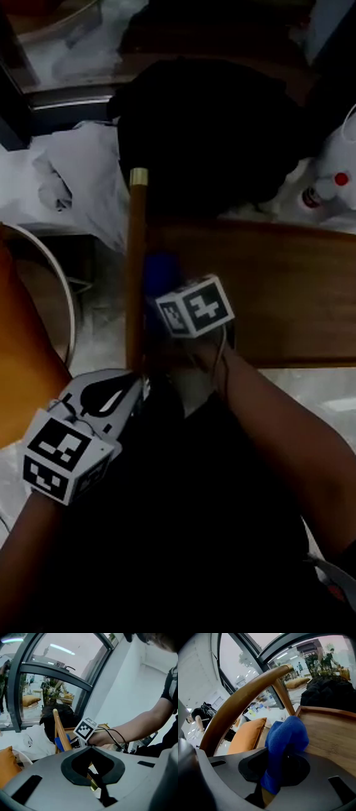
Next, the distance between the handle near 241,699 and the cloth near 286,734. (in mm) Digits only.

82

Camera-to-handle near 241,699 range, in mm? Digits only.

63

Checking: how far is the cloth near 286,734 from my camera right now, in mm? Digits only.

79

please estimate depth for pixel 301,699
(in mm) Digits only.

310

